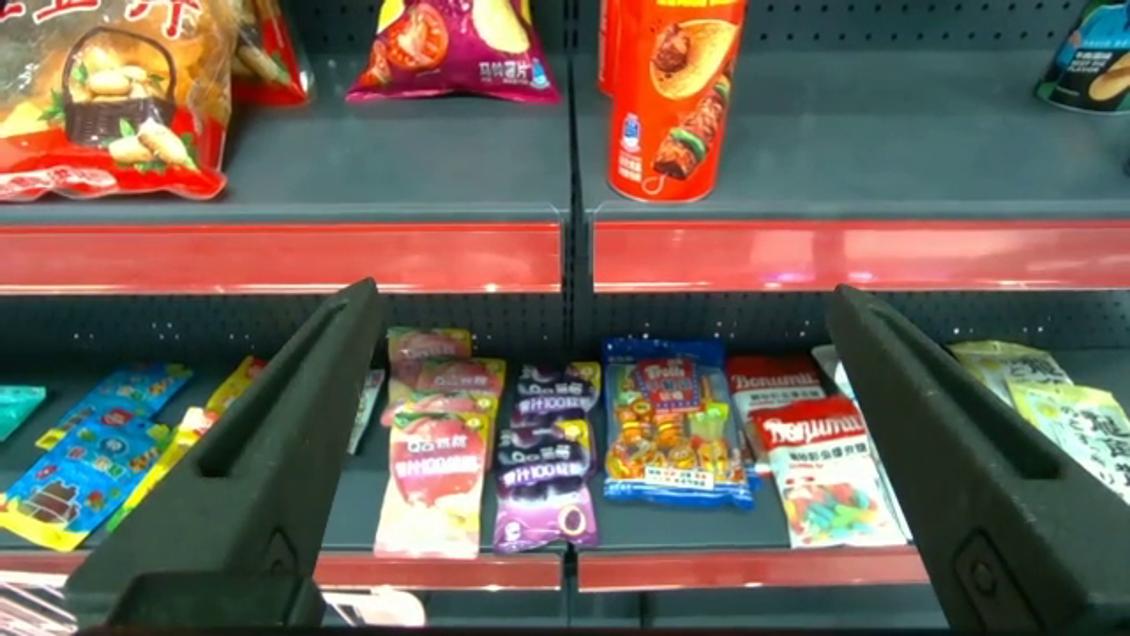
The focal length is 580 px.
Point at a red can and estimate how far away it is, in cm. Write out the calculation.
Location: (668, 98)
Endpoints: (613, 95), (727, 103)
Span in pixels = sqrt((727 - 613)^2 + (103 - 95)^2) = 114 px
Physical span ≈ 6.2 cm
Depth = focal length * physical span / span in pixels = 580 * 6.2 / 114 = 31.5 cm
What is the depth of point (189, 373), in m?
0.817
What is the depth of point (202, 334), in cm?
82.4
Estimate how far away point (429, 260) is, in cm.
32.7
